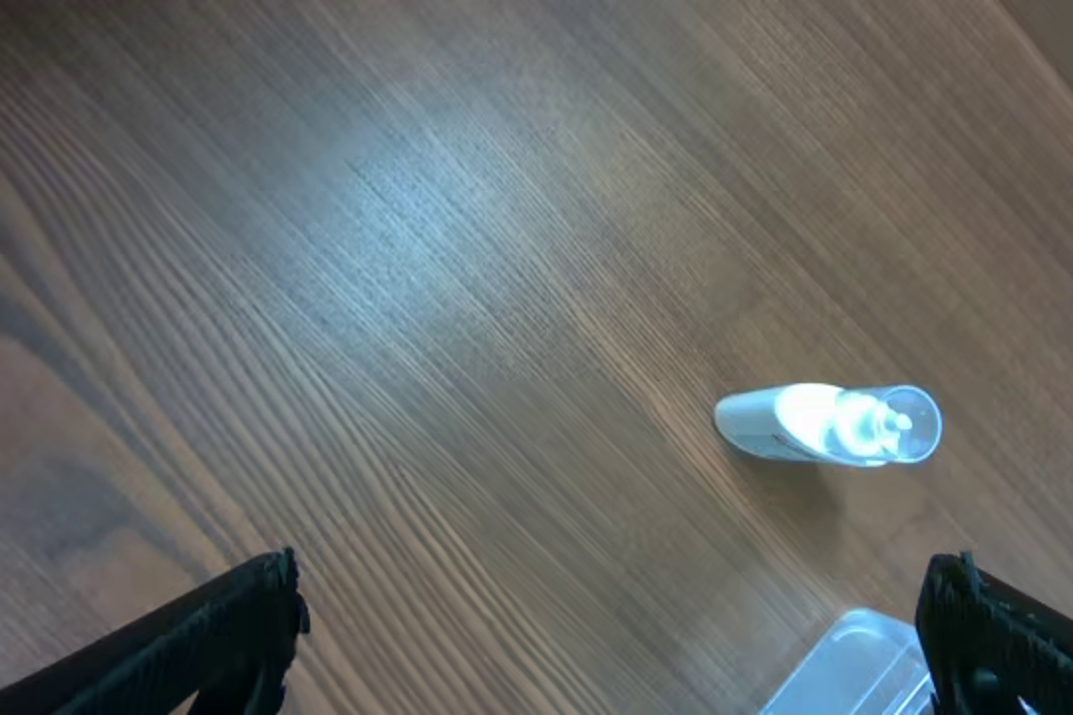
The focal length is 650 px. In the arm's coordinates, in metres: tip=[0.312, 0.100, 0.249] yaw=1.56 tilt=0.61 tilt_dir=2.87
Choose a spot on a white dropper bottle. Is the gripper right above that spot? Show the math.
White dropper bottle: at (807, 420)
Where the gripper would land: (524, 482)
Error right in the image ≈ 0.117 m
Error up in the image ≈ 0.033 m
Image right, in the arm's axes = (cos(yaw), sin(yaw)) = (cos(1.56), sin(1.56)) = (0.011, 1.000)
Image up, in the arm's axes = (-sin(yaw), cos(yaw)) = (-1.000, 0.011)
Move = error right * image right + error up * image up = 0.117 * (0.011, 1.000) + 0.033 * (-1.000, 0.011) = (-0.032, 0.117) m
Goal = tip + move = (0.312, 0.100) + (-0.032, 0.117) = (0.280, 0.217) m
Length of the move = sqrt((-0.032)^2 + 0.117^2) = 0.121 m
Lined up (within 0.02 m)? 0.121 >= 0.02, so no
